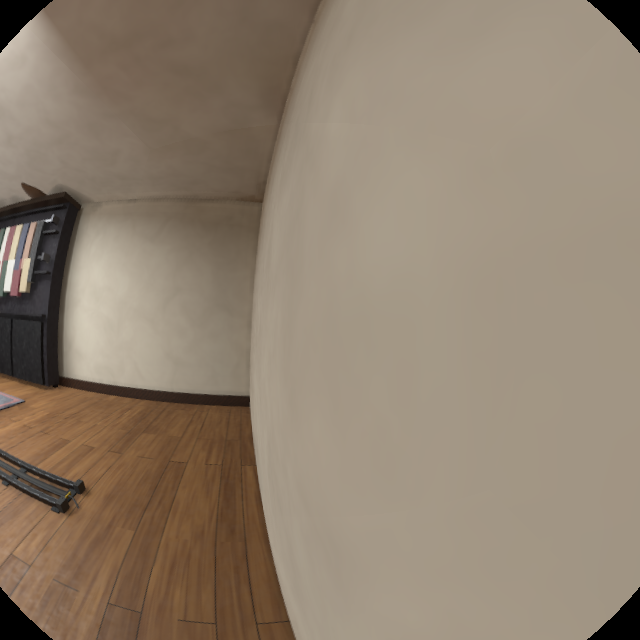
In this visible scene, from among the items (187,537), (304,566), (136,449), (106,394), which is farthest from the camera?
(106,394)

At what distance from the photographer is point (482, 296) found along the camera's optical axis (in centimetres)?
6.8

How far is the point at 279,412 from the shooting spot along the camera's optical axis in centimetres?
46.5

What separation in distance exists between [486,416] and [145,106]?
2559 mm

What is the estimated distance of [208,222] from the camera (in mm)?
2924

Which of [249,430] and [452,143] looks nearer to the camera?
[452,143]

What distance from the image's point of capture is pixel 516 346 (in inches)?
2.14

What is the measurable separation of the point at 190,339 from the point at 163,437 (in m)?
1.398

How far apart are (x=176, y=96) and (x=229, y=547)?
2.841m

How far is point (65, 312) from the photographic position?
2.232 metres

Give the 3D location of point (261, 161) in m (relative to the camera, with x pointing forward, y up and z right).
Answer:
(2.218, 1.657, -0.612)

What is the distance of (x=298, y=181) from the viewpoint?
415mm

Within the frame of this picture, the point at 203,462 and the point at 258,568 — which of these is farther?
the point at 203,462

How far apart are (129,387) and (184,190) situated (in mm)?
2634

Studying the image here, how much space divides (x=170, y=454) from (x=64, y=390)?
2333mm

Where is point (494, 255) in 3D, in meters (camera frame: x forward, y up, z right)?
(0.062, 0.020, 0.053)

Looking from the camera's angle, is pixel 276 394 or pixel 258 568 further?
pixel 258 568

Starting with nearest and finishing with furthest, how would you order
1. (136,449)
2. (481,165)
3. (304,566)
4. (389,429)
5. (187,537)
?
(481,165)
(389,429)
(304,566)
(187,537)
(136,449)

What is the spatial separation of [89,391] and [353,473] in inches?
150.93

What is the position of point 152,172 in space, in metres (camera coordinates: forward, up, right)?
(2.109, 1.715, -1.948)

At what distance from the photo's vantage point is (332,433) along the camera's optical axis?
186mm

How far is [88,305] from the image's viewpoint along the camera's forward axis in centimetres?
237.2

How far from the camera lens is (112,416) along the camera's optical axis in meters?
1.780
